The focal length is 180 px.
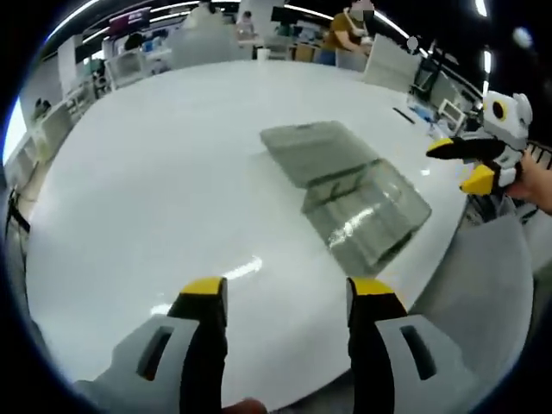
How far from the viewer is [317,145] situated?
311 mm

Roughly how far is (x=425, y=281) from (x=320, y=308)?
6.67 inches

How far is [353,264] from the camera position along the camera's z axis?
17.0cm

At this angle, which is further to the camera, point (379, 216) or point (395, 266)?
point (379, 216)

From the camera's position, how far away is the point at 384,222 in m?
0.239

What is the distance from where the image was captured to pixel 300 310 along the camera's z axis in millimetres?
157

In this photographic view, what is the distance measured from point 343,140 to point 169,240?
0.318 metres

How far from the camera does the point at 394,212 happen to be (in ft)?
0.831

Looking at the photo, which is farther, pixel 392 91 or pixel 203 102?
pixel 392 91

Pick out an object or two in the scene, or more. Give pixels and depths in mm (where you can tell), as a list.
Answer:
- white table (172, 172): 238 mm
- clear plastic box (371, 211)

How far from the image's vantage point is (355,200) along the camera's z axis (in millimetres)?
255

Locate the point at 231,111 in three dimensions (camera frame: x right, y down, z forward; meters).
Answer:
(-0.120, -0.199, 0.369)

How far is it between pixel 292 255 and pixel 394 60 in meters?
1.455

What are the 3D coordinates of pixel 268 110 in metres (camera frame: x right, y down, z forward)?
(-0.037, -0.207, 0.391)

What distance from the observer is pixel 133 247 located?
0.526ft

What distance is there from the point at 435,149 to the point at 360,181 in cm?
12.9

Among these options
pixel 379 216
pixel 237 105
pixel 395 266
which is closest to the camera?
pixel 395 266

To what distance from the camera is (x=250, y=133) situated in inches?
12.68
